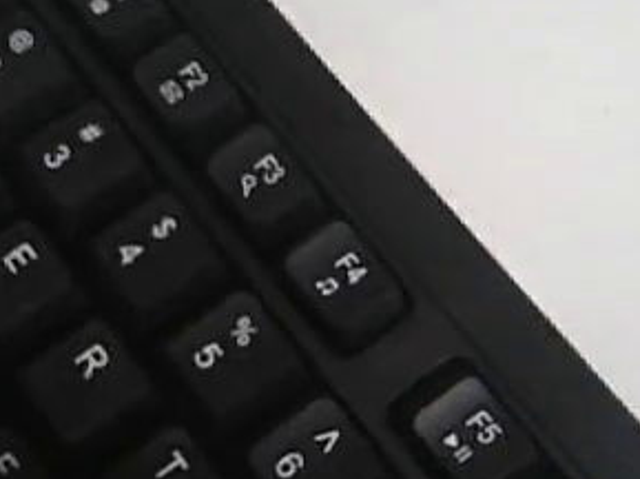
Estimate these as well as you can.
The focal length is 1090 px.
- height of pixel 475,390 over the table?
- 2.2 centimetres
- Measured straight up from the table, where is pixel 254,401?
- 2.0 centimetres
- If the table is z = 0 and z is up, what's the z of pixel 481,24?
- 0.0 centimetres
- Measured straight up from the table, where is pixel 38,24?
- 1.9 centimetres
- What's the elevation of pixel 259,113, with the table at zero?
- 1.8 centimetres
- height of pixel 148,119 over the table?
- 1.8 centimetres
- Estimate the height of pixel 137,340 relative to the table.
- 1.8 centimetres
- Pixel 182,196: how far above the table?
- 1.8 centimetres
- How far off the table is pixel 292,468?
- 2.1 centimetres
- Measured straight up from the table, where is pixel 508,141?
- 0.0 centimetres
